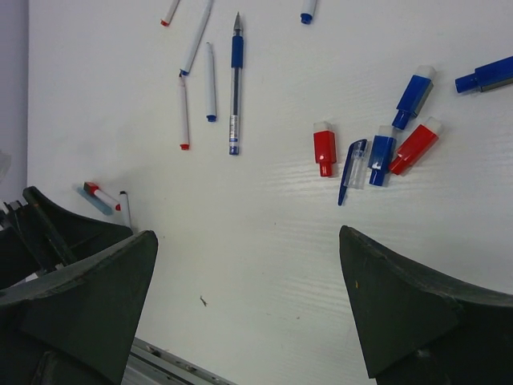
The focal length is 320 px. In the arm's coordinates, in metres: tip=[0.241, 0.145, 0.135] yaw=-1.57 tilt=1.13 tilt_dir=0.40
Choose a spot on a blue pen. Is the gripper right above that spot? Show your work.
Blue pen: pixel (494, 75)
Spot straight below the gripper: (347, 232)
Error right in the image ≈ 0.096 m
Error up in the image ≈ 0.086 m
Image right, in the arm's axes = (cos(yaw), sin(yaw)) = (cos(-1.57), sin(-1.57)) = (0.001, -1.000)
Image up, in the arm's axes = (-sin(yaw), cos(yaw)) = (1.000, 0.001)
Move = error right × image right + error up × image up = 0.096 × (0.001, -1.000) + 0.086 × (1.000, 0.001) = (0.086, -0.096) m
Target = tip + move = (0.241, 0.145) + (0.086, -0.096) = (0.327, 0.049) m
Length of the move = √(0.086² + (-0.096)²) = 0.129 m
Lined up (within 0.02 m)? 0.129 ≥ 0.02, so no
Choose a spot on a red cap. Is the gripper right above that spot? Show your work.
Red cap: pixel (419, 142)
Spot straight below the gripper: (347, 232)
Error right in the image ≈ 0.056 m
Error up in the image ≈ 0.056 m
Image right, in the arm's axes = (cos(yaw), sin(yaw)) = (cos(-1.57), sin(-1.57)) = (0.001, -1.000)
Image up, in the arm's axes = (-sin(yaw), cos(yaw)) = (1.000, 0.001)
Move = error right × image right + error up × image up = 0.056 × (0.001, -1.000) + 0.056 × (1.000, 0.001) = (0.056, -0.056) m
Target = tip + move = (0.241, 0.145) + (0.056, -0.056) = (0.297, 0.089) m
Length of the move = √(0.056² + (-0.056)²) = 0.079 m
Lined up (within 0.02 m)? 0.079 ≥ 0.02, so no
